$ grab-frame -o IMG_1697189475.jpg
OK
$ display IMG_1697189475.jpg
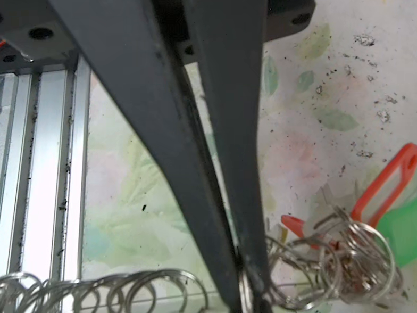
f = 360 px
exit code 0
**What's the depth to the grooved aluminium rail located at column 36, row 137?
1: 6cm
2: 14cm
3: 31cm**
3: 31cm

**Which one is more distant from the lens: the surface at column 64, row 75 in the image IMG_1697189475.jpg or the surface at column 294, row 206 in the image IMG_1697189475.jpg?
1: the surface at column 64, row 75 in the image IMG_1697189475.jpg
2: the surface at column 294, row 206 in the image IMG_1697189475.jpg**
1: the surface at column 64, row 75 in the image IMG_1697189475.jpg

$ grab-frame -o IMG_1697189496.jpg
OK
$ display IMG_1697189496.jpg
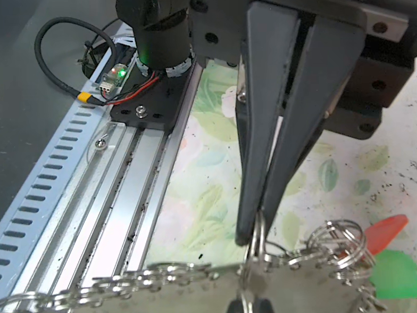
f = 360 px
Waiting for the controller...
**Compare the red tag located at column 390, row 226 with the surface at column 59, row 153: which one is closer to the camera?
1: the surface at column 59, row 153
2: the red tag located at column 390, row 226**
2: the red tag located at column 390, row 226

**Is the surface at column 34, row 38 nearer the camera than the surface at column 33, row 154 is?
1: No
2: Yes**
1: No

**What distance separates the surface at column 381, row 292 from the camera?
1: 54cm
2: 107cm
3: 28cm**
3: 28cm

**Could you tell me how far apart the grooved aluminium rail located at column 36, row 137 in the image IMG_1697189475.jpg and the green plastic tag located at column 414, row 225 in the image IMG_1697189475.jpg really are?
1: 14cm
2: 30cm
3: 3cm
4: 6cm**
2: 30cm

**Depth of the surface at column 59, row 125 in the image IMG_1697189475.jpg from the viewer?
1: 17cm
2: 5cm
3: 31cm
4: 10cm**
3: 31cm

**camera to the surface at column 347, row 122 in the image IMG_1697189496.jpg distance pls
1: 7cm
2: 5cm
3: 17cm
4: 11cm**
3: 17cm

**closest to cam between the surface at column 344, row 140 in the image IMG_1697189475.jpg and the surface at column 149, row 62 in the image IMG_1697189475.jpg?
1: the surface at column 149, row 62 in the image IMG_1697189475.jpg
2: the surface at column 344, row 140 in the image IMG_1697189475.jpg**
1: the surface at column 149, row 62 in the image IMG_1697189475.jpg

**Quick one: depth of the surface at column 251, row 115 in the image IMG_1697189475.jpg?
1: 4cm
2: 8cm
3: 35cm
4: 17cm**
2: 8cm

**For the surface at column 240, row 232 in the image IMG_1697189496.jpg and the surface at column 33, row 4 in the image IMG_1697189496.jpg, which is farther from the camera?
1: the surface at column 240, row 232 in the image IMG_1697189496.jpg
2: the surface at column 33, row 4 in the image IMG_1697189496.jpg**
2: the surface at column 33, row 4 in the image IMG_1697189496.jpg

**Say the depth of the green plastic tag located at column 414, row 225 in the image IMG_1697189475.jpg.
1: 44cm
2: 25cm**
2: 25cm

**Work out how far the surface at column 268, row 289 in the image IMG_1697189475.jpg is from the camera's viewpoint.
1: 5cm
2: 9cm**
2: 9cm

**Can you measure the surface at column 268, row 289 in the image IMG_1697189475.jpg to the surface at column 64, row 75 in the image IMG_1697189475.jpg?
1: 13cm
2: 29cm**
2: 29cm

